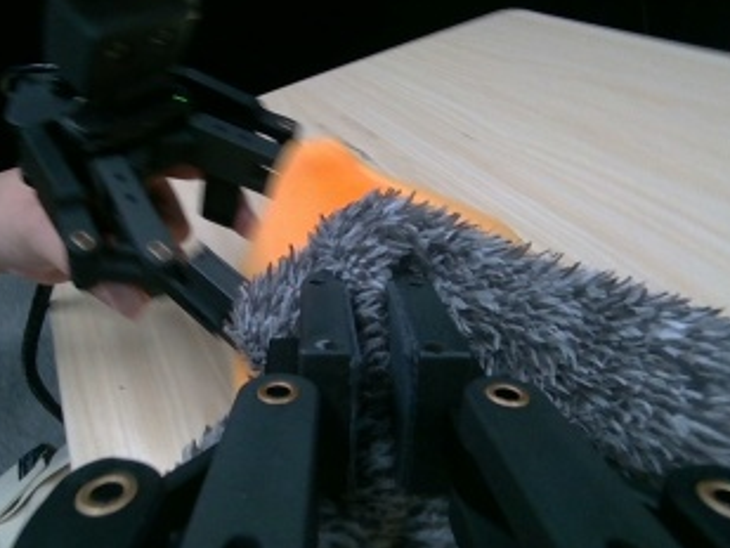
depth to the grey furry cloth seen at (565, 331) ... 11.3 centimeters
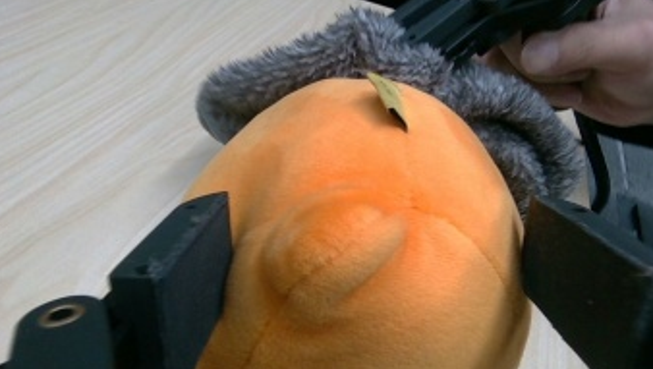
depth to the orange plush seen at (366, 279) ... 7.9 centimeters
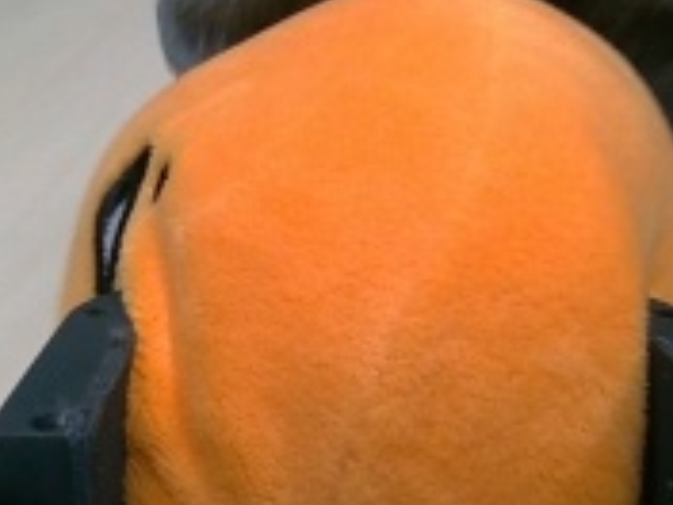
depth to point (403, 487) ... 7.8 centimeters
